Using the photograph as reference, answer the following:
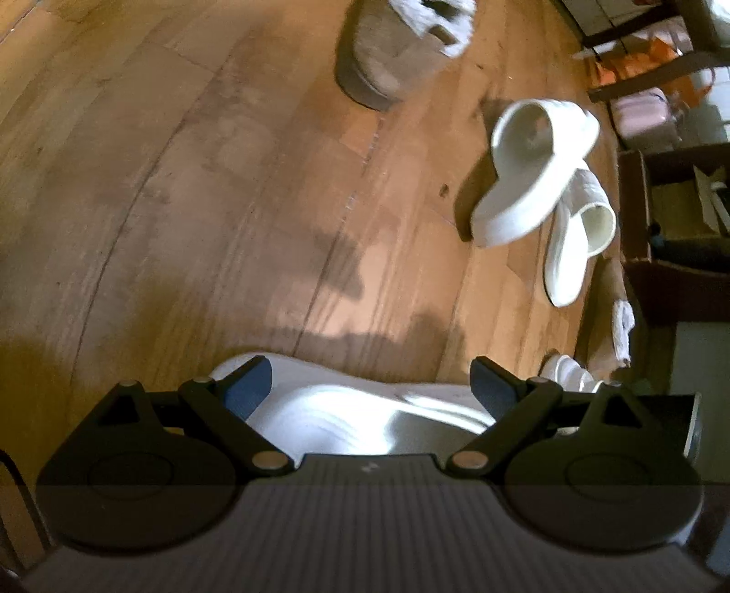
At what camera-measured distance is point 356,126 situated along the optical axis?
26.3 cm

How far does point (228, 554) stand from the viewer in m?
0.037

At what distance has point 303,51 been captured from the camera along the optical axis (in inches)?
9.03

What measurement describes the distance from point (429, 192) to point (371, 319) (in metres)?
0.134

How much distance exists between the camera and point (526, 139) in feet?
1.118

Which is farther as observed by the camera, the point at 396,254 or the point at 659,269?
the point at 659,269

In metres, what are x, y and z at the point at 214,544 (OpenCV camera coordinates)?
(-0.025, 0.040, 0.039)

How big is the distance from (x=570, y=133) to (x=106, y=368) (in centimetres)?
45.9

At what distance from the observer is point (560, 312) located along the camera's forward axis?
46.9 cm

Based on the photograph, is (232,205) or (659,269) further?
(659,269)

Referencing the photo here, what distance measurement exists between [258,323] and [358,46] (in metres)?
0.233

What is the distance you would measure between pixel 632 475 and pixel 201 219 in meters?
0.240

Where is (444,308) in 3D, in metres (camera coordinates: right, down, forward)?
(0.070, 0.015, 0.323)

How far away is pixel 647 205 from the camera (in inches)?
25.33

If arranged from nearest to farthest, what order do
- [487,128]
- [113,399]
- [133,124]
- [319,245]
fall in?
[113,399] < [133,124] < [319,245] < [487,128]

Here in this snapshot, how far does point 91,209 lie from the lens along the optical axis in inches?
6.00

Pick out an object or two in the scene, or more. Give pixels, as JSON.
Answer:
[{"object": "white slide", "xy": [534, 174]}, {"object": "dark box", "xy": [675, 237]}, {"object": "tan fleece-lined boot", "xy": [393, 55]}]

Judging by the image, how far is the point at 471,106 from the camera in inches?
13.85
